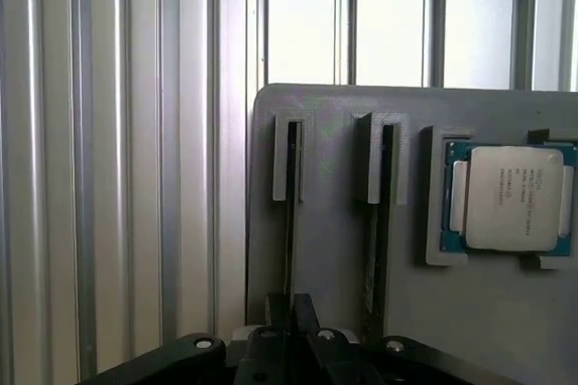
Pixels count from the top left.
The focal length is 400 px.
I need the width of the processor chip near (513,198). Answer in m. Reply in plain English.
I'd say 0.037 metres.
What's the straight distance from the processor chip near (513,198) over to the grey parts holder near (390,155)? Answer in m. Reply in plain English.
Close to 0.056 metres.
